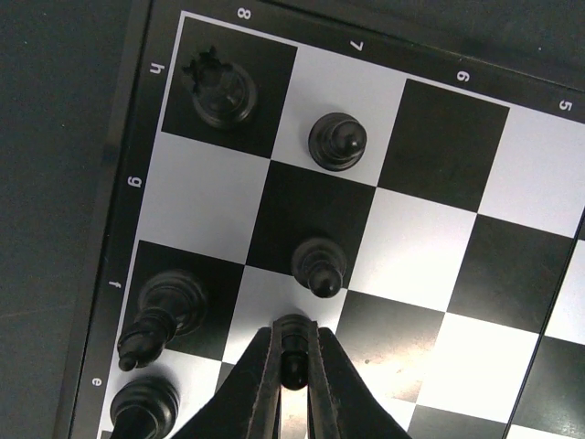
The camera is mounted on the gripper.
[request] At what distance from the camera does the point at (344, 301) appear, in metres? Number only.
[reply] 0.108
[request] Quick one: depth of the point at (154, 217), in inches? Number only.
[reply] 4.0
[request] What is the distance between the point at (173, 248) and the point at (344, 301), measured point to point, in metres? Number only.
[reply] 0.053
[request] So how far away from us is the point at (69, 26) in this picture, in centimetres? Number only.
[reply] 10.9
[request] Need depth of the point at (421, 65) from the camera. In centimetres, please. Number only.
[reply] 9.9
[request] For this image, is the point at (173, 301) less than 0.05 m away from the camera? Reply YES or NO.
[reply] NO
